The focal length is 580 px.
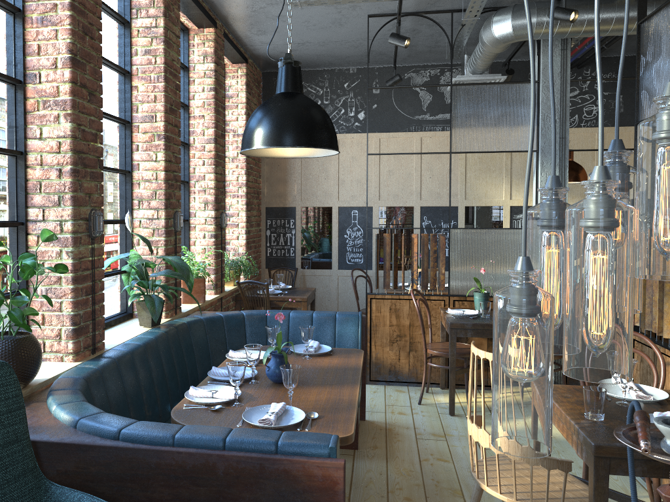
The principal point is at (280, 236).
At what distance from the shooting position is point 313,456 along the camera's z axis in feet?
5.84

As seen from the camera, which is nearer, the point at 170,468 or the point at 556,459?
the point at 170,468

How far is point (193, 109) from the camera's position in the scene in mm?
5174

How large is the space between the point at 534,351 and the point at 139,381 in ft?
8.57

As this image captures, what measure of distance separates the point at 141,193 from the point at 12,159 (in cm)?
127

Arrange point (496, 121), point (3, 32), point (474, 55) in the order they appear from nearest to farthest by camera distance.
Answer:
point (3, 32) < point (496, 121) < point (474, 55)

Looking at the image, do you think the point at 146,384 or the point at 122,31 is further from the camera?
the point at 122,31

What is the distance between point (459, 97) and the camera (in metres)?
5.05

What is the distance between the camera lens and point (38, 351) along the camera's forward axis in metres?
2.39

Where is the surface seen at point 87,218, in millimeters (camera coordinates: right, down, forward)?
(-973, -88, 2906)

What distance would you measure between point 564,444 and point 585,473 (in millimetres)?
1183

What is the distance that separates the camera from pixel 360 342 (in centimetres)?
411

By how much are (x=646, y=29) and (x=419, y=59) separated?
3.36m

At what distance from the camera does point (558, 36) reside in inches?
172

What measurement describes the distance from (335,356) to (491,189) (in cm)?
397

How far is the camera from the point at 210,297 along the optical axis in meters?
5.08

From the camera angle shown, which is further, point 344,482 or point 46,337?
point 46,337

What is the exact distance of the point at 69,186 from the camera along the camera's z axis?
2.78m

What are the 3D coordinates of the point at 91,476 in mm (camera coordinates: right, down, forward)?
(-615, 787, 1883)

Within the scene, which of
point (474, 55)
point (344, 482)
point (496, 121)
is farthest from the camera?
point (474, 55)

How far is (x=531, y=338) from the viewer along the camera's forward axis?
30.0 inches

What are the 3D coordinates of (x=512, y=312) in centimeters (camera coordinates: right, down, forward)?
(31, 10, 77)

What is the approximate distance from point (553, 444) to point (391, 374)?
1587 millimetres
